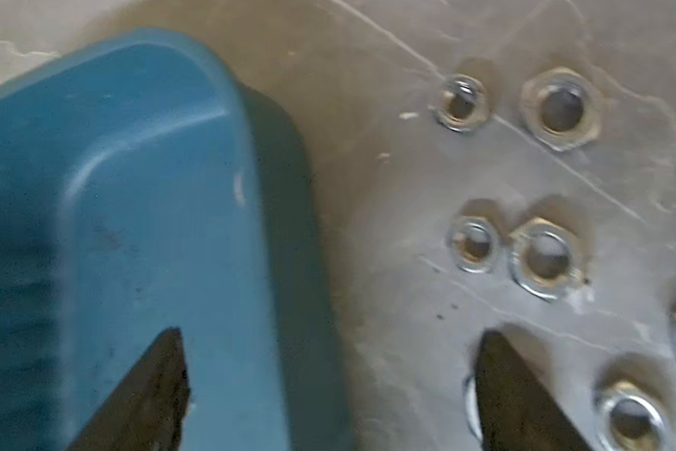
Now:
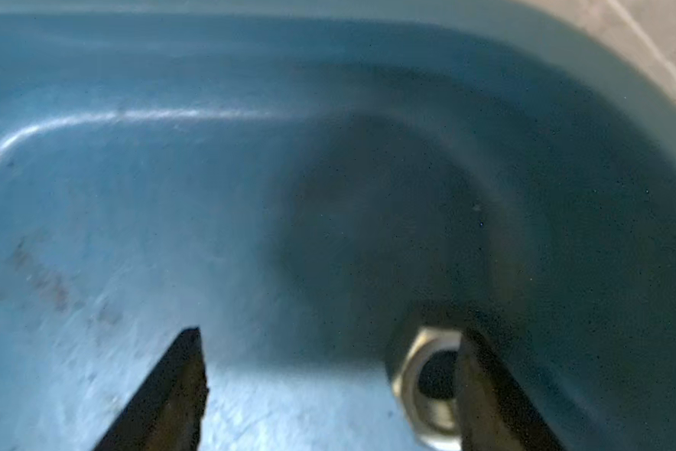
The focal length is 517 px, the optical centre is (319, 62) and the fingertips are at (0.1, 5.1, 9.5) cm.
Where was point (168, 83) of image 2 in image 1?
[142, 121]
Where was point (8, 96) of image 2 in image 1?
[84, 148]
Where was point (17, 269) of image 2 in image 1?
[97, 234]
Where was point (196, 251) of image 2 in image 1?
[167, 206]
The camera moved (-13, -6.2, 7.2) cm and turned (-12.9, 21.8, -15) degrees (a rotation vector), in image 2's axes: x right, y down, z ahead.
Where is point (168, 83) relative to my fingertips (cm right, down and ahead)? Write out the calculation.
Same point in image 1: (142, 121)
Lens distortion: small
With the camera's turn undone = (142, 121) rotated by (12.9, -21.8, 15) degrees = (-123, -87)
Disparity in x = -123 - 168 = -291 px
Pixels from centre = -123 - 319 = -442 px
Depth = (focal length * move right - pixels from centre * move ahead) / disparity = (517 * (-13) - (-442) * 7.2) / (-291) = (-6721 - (-3182.4)) / (-291) = -3538.6 / (-291) = 12.2 cm
Right of the camera = (x - centre x) * depth / focal length = (168 - 319) * 12.2 / 517 = -3.6 cm
Down from the camera = (y - centre y) * depth / focal length = (83 - 62) * 12.2 / 517 = 0.5 cm
From the fingertips = (right, down, depth) - fingertips = (-3.6, 0.5, 12.2) - (0.1, 5.1, 9.5) = (-3.7, -4.6, 2.7) cm
If I closed now, would that point be between the fingertips? no
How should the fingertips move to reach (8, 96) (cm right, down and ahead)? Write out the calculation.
Same point in image 1: (84, 148)
Lens distortion: small
With the camera's turn undone = (84, 148) rotated by (12.9, -21.8, 15) degrees = (-224, -77)
Disparity in x = -224 - 8 = -232 px
Pixels from centre = -224 - 319 = -543 px
Depth = (focal length * move right - pixels from centre * move ahead) / disparity = (517 * (-13) - (-543) * 7.2) / (-232) = (-6721 - (-3909.6)) / (-232) = -2811.4 / (-232) = 12.1 cm
Right of the camera = (x - centre x) * depth / focal length = (8 - 319) * 12.1 / 517 = -7.3 cm
Down from the camera = (y - centre y) * depth / focal length = (96 - 62) * 12.1 / 517 = 0.8 cm
From the fingertips = (right, down, depth) - fingertips = (-7.3, 0.8, 12.1) - (0.1, 5.1, 9.5) = (-7.4, -4.3, 2.6) cm
If I closed now, would that point be between the fingertips? no
